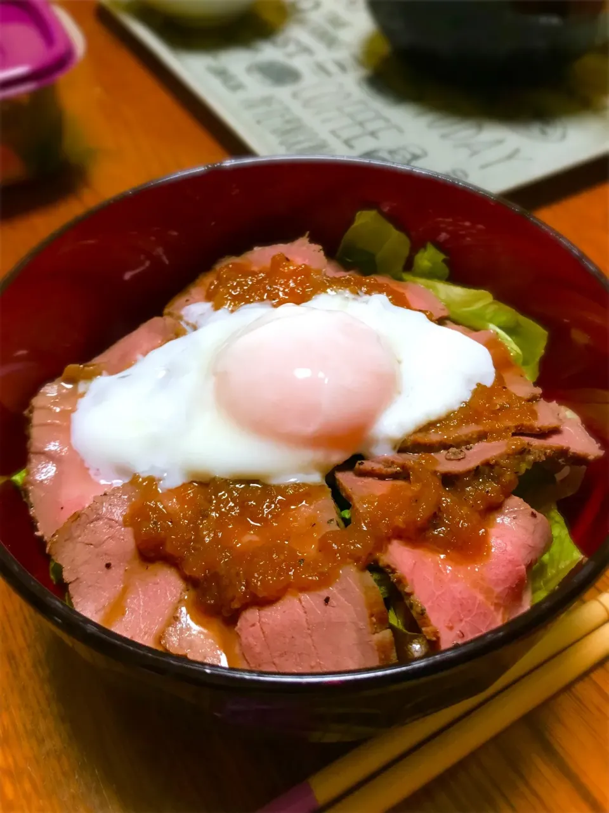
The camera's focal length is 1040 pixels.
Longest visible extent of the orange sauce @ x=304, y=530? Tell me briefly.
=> Roughly 77 mm.
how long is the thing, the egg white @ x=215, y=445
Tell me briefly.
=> Somewhere around 98 mm.
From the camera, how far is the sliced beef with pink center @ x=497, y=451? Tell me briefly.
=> About 232 mm.
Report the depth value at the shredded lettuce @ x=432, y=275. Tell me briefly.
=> Depth: 280 mm.
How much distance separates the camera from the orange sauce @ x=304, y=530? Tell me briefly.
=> 220 mm from the camera.
